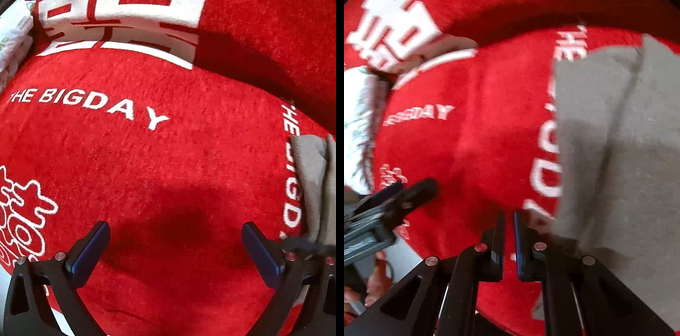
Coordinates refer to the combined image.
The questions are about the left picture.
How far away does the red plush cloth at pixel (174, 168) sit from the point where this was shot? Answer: 17.9 cm
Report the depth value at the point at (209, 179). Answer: 17.0 cm
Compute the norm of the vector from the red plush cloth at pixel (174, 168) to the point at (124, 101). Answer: 10.4 cm
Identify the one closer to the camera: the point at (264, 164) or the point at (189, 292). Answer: The point at (189, 292)
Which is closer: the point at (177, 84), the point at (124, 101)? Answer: The point at (124, 101)
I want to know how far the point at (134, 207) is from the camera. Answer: 15.8 cm
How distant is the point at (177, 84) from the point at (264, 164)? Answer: 16.2 cm
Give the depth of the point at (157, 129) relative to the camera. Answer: 18.5 cm
